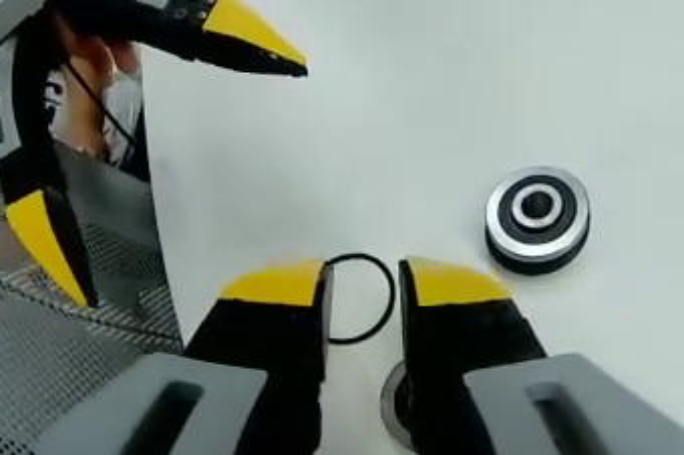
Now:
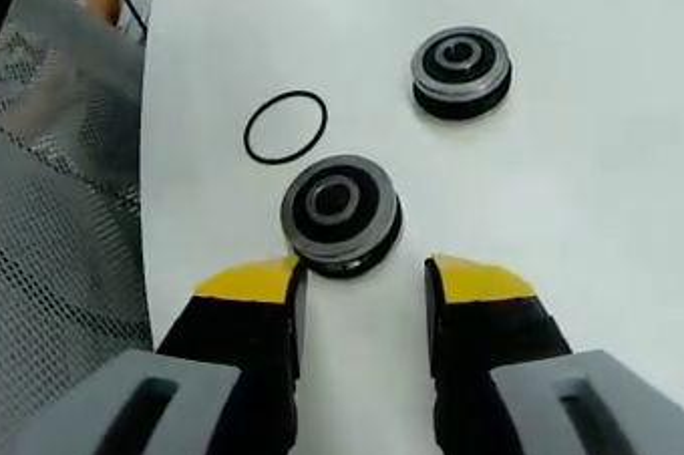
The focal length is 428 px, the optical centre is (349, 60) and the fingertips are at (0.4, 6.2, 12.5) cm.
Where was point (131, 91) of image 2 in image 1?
[143, 234]
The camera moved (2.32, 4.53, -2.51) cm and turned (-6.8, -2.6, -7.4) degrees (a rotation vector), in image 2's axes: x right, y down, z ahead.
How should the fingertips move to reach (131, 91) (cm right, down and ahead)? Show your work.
In image 1: (143, 234)
Lens distortion: too large to triangulate
Depth ≈ 29.7 cm
Right of the camera ≈ -16.7 cm
Down from the camera ≈ 2.4 cm
From the fingertips = (right, down, depth) - fingertips = (-16.7, 2.4, 29.7) - (0.4, 6.2, 12.5) = (-17.1, -3.8, 17.2) cm
Would the fingertips close on that exact spot? no
